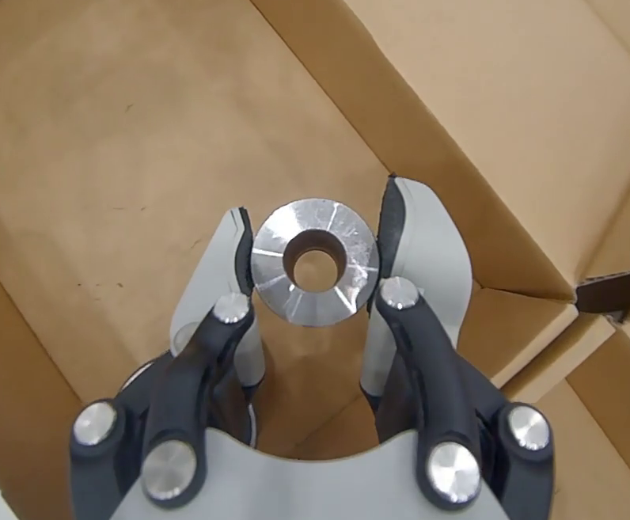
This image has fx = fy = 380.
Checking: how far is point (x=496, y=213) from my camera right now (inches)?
5.7 inches
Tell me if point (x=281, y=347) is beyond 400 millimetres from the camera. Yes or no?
no
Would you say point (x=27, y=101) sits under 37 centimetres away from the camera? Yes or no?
yes
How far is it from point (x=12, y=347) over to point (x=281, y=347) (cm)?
12.6 centimetres
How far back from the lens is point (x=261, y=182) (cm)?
20.2 centimetres
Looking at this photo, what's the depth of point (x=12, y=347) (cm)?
18.3 centimetres
